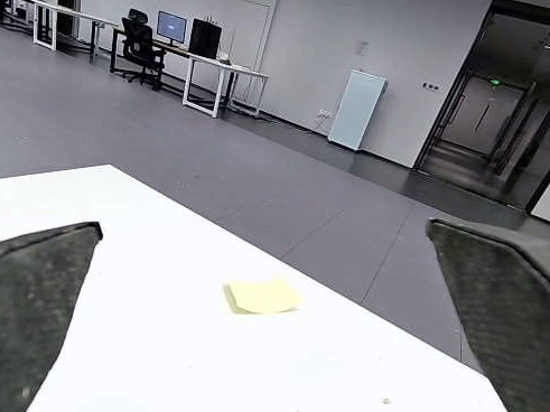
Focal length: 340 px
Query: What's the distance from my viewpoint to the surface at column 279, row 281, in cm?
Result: 44.0 centimetres
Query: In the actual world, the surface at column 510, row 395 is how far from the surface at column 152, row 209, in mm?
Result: 516 millimetres
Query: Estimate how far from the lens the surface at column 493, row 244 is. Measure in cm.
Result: 6.8 centimetres
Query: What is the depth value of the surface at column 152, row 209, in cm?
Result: 52.5 centimetres
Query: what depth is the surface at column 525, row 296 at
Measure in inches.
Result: 2.4 inches
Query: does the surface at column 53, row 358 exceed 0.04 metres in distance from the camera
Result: yes
